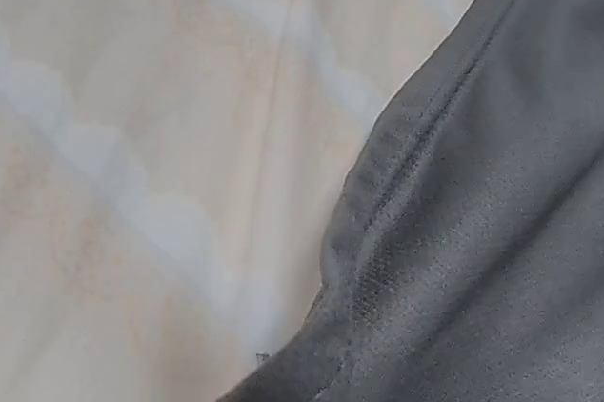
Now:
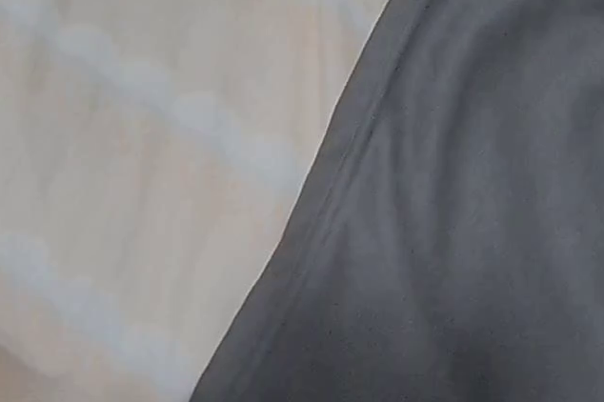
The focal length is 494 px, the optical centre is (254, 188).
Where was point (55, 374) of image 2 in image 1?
out of view
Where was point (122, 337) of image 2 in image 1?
out of view
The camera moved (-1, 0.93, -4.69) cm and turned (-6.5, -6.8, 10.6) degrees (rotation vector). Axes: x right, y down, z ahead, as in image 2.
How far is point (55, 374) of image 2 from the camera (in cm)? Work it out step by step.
In image 1: out of view, so can't triangulate
Estimated depth ≈ 16.4 cm
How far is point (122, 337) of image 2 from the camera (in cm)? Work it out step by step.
In image 1: out of view, so can't triangulate
Estimated depth ≈ 15.6 cm
